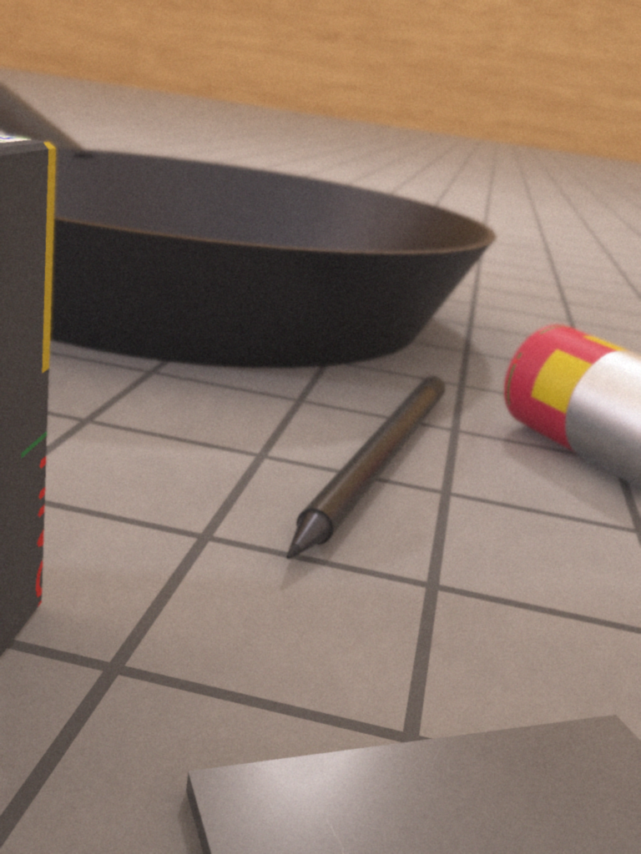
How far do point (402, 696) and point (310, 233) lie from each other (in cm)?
34.9

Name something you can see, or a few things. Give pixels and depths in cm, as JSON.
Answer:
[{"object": "pen", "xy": [363, 469], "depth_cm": 21.5}]

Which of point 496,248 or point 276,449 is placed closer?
point 276,449

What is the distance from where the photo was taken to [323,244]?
1.514 feet

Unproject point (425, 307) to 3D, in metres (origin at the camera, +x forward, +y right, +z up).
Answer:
(0.327, 0.038, 0.043)

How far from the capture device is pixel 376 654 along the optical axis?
6.23 inches

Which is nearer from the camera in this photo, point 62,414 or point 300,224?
point 62,414

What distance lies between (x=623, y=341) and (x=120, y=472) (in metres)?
0.282

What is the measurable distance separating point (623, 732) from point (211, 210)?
38.4 cm

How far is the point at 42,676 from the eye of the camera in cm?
14.0

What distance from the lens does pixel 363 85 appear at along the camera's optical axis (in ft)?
9.358

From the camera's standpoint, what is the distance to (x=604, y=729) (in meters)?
0.142

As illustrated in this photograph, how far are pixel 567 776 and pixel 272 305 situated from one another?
0.183 metres

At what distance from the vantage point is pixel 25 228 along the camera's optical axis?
0.125 m

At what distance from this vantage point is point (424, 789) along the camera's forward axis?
0.407 feet

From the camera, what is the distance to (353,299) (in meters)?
0.293

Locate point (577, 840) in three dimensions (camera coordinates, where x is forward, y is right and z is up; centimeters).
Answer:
(11.9, 3.4, -5.4)

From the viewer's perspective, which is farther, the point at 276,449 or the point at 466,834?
the point at 276,449
